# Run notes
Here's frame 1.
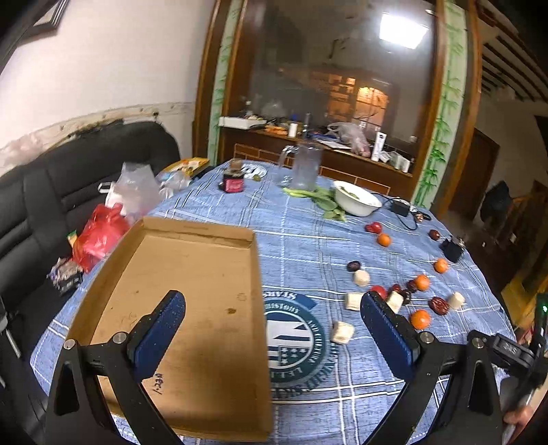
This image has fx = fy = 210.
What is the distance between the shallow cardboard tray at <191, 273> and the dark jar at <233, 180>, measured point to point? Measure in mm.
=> 307 mm
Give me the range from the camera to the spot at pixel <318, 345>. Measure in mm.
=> 229 mm
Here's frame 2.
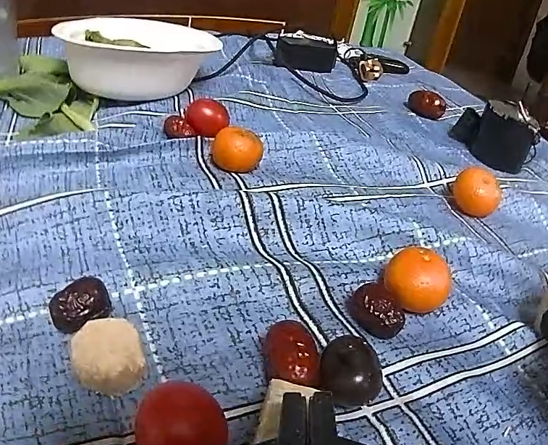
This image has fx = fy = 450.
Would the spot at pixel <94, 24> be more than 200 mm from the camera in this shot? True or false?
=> true
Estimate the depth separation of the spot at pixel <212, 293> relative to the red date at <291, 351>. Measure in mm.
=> 41 mm
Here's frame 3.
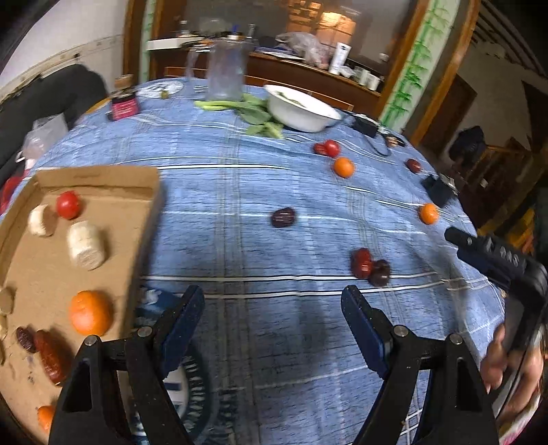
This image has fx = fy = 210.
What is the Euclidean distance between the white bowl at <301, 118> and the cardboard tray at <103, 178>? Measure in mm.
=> 310 mm
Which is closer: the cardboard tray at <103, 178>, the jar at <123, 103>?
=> the cardboard tray
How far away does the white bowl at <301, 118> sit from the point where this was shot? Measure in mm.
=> 323 mm
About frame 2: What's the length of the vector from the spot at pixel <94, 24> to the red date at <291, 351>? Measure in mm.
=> 373 mm
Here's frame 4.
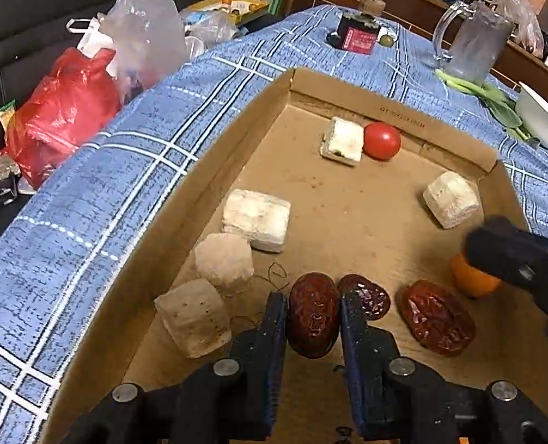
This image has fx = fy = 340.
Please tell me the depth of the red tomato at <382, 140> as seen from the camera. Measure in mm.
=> 238 mm
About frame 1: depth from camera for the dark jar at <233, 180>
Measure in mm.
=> 527 mm
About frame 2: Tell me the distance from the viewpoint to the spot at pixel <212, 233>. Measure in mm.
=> 231 mm
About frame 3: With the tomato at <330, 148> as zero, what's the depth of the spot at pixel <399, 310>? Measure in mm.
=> -134 mm
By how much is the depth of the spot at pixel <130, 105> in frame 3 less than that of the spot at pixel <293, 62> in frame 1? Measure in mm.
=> 746 mm
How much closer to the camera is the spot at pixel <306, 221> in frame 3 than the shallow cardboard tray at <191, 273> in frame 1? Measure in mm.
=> 69 mm
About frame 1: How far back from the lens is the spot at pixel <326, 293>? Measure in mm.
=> 307 mm
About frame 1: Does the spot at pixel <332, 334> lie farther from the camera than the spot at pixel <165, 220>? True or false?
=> false
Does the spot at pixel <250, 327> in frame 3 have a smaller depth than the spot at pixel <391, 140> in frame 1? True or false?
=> true
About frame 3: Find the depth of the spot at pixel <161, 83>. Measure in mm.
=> 411 mm
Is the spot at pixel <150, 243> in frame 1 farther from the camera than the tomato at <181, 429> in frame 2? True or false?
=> true
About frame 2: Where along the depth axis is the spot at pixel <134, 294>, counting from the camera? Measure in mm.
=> 189 mm
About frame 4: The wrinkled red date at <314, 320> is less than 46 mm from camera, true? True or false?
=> false
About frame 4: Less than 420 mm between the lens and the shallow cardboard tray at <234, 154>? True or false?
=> true
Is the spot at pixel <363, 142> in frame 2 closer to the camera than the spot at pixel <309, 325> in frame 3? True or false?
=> false
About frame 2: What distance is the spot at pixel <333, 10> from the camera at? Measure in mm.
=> 905 mm
